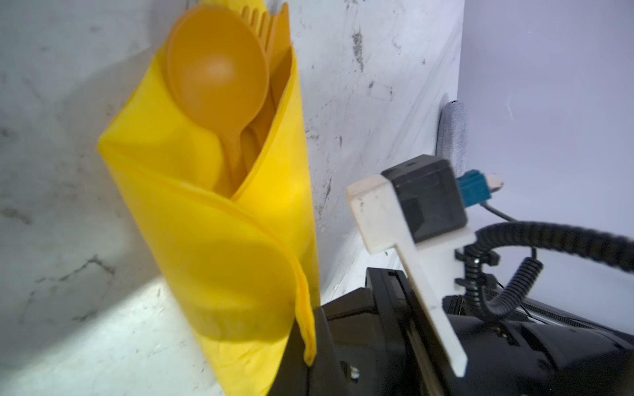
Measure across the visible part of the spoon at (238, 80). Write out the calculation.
Real size ≈ 3.9 cm
Edges: (188, 116), (266, 61)
Size in pixels = sqrt((266 - 188)^2 + (116 - 61)^2) = 95 px
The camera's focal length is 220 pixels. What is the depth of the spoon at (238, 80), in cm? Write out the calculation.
Depth = focal length * real size / size in pixels = 220 * 3.9 / 95 = 9.0 cm
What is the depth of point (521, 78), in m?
0.414
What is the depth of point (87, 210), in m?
0.079
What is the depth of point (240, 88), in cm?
9.9
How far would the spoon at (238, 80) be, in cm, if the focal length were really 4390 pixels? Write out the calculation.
Depth = focal length * real size / size in pixels = 4390 * 3.9 / 95 = 180.2 cm
